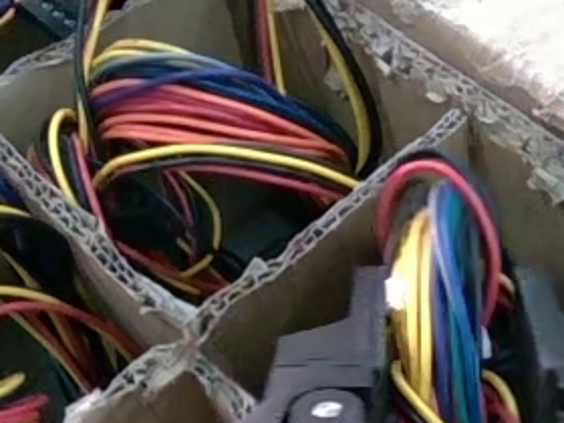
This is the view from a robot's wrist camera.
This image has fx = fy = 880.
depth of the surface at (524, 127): 7.5 in.
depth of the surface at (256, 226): 9.7 in.
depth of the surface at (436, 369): 5.1 in.
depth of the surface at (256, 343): 7.2 in.
